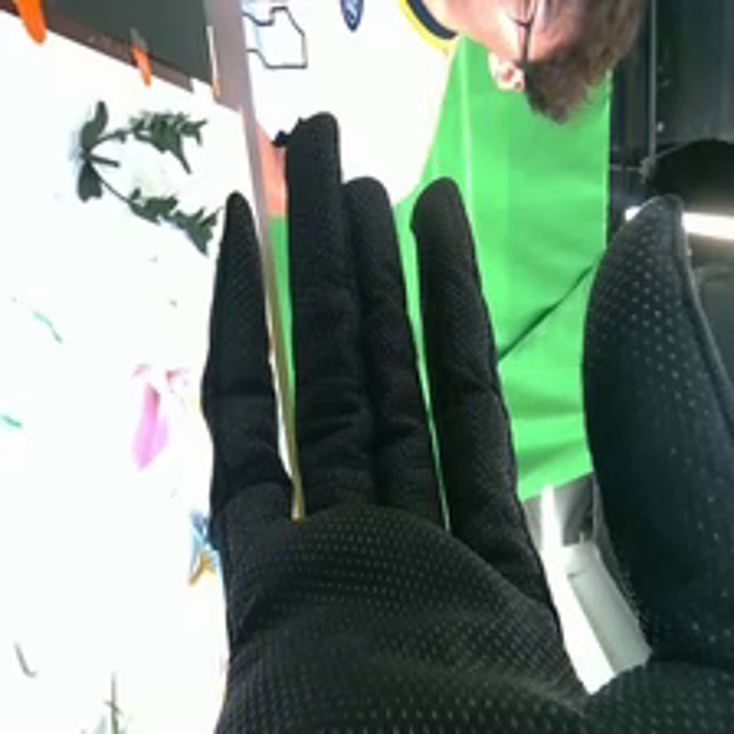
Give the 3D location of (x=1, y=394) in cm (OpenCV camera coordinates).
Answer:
(-13.6, 0.6, 13.6)

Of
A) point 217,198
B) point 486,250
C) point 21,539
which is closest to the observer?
point 21,539

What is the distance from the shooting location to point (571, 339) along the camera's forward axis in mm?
1517

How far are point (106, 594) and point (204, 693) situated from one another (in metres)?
0.101

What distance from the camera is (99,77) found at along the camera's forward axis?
0.198 m

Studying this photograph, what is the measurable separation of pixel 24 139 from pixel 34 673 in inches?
4.73

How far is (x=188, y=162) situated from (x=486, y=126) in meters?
1.382

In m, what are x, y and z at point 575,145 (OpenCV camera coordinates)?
(0.807, -0.486, 1.450)

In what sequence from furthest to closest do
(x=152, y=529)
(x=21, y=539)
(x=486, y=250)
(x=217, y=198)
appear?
(x=486, y=250) > (x=217, y=198) > (x=152, y=529) > (x=21, y=539)

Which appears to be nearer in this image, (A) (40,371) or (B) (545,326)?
(A) (40,371)

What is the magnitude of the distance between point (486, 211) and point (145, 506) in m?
1.458

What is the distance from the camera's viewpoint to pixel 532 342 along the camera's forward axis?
1524 mm

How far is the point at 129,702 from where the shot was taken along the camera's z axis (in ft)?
0.605

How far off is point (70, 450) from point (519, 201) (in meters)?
1.550

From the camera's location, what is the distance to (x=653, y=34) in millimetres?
2620

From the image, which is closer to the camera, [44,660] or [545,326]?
[44,660]

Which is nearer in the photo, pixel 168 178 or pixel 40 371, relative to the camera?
pixel 40 371

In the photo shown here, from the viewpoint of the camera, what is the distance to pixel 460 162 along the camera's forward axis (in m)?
1.468

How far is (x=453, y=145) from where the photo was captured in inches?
57.60

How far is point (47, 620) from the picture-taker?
0.479ft

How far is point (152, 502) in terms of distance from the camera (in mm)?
213

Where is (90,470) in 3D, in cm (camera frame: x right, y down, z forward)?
(-13.1, 2.8, 17.1)

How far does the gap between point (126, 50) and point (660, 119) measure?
137.18 inches
